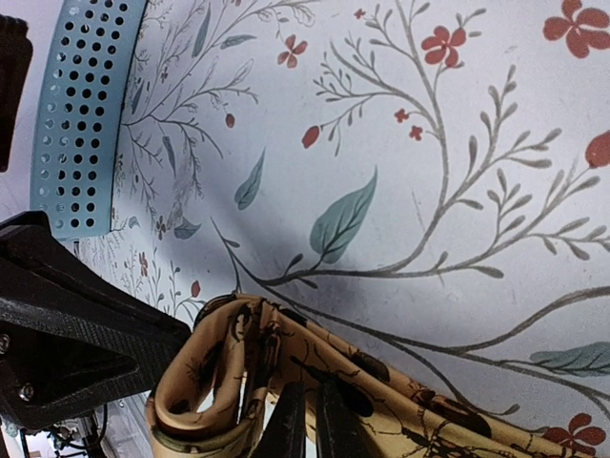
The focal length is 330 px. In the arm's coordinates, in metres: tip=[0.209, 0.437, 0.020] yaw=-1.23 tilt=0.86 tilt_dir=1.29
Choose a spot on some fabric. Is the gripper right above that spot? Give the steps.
Fabric: at (246, 334)
Spot straight below the gripper: (311, 393)
Error right in the image ~ -0.014 m
Error up in the image ~ 0.020 m
Image right, in the arm's axes = (cos(yaw), sin(yaw)) = (cos(-1.23), sin(-1.23)) = (0.334, -0.942)
Image up, in the arm's axes = (-sin(yaw), cos(yaw)) = (0.942, 0.334)
Move = error right * image right + error up * image up = -0.014 * (0.334, -0.942) + 0.020 * (0.942, 0.334) = (0.014, 0.020) m
Goal = tip + move = (0.209, 0.437) + (0.014, 0.020) = (0.223, 0.457) m
Distance to move = sqrt(0.014**2 + 0.020**2) = 0.024 m
Lined up (within 0.02 m)? 0.024 >= 0.02, so no
